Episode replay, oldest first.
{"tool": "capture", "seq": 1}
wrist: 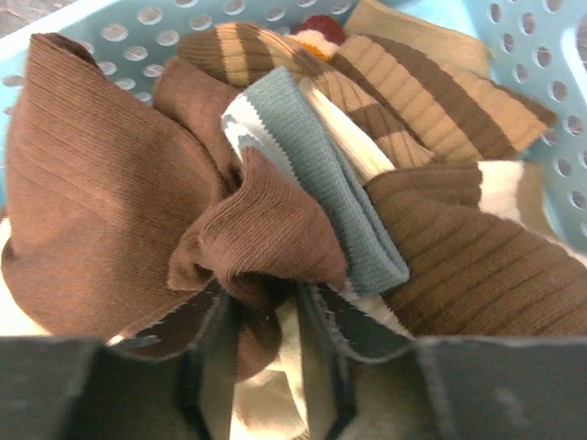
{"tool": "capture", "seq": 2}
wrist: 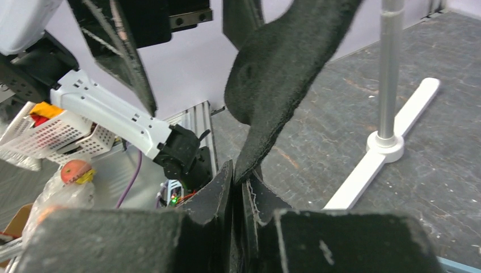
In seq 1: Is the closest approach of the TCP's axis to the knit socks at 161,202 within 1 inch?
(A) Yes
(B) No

(B) No

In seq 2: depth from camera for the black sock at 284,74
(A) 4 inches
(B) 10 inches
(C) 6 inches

(A) 4 inches

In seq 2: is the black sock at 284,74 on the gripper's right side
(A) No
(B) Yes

(B) Yes

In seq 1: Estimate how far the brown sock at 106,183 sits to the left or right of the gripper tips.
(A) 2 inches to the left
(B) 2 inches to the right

(A) 2 inches to the left

